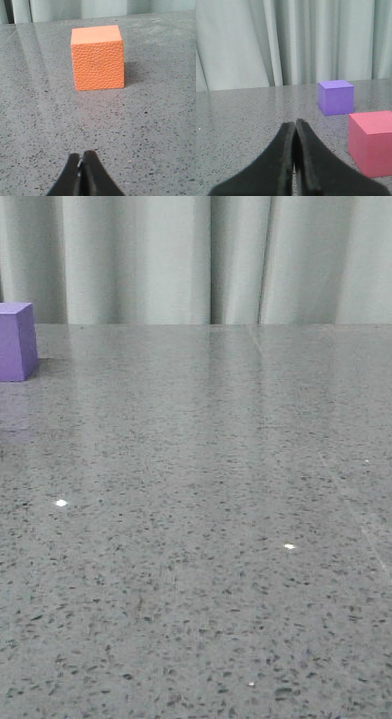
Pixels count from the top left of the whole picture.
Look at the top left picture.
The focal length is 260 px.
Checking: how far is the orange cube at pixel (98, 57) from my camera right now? 29.4 centimetres
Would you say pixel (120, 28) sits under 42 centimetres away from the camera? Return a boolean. false
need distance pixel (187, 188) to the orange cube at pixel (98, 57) 16.6 centimetres
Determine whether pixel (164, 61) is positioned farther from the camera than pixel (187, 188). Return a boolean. true
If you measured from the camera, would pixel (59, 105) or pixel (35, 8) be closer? pixel (59, 105)
